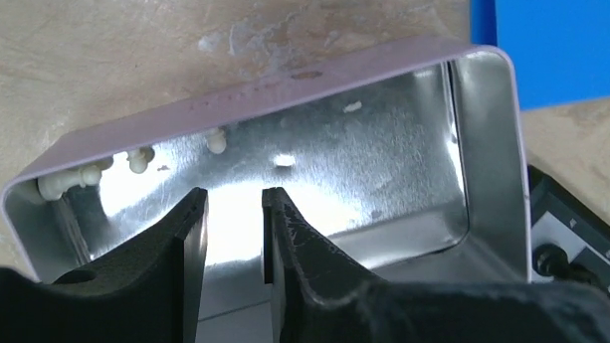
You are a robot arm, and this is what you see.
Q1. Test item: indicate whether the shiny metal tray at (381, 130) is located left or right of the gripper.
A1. Right.

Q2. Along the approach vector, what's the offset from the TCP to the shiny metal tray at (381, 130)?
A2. 5.5 centimeters.

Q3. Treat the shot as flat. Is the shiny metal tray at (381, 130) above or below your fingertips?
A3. Above.

